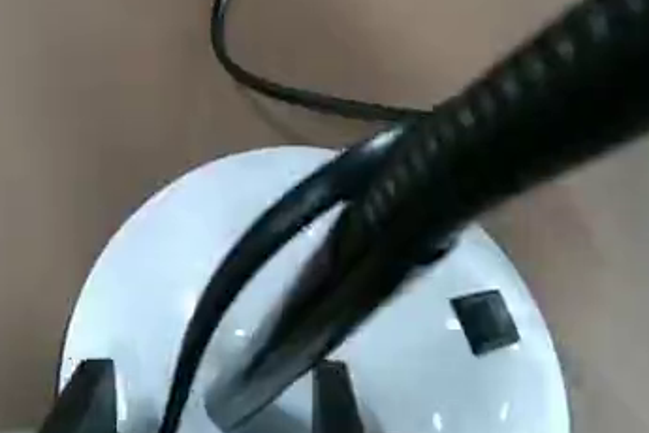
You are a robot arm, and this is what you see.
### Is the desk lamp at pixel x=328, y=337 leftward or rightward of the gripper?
Right

